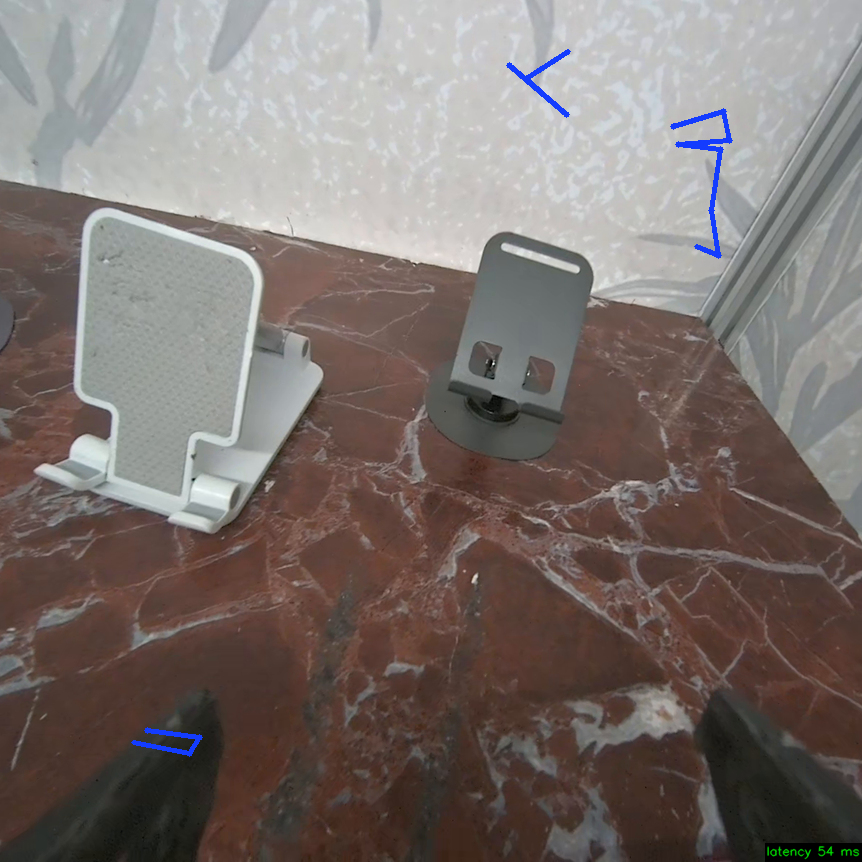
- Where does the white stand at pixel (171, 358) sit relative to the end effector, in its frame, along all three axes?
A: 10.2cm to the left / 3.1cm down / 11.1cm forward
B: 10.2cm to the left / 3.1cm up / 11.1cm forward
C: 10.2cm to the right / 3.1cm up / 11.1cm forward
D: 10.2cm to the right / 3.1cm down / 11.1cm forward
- B
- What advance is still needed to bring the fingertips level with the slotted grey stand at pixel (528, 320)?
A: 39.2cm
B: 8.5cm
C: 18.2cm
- C
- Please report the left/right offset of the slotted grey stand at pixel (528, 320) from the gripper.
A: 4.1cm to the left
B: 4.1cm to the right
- B
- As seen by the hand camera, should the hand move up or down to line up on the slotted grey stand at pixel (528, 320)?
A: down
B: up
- B
